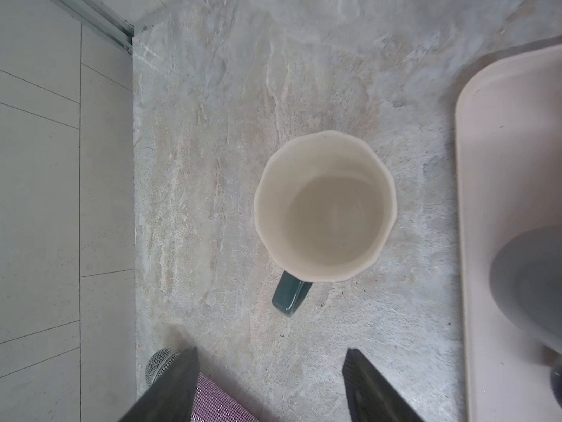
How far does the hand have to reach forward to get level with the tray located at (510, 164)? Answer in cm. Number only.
12.3
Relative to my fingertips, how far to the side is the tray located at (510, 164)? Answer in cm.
19.3 right
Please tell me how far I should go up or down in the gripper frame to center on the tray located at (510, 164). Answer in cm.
4.4 up
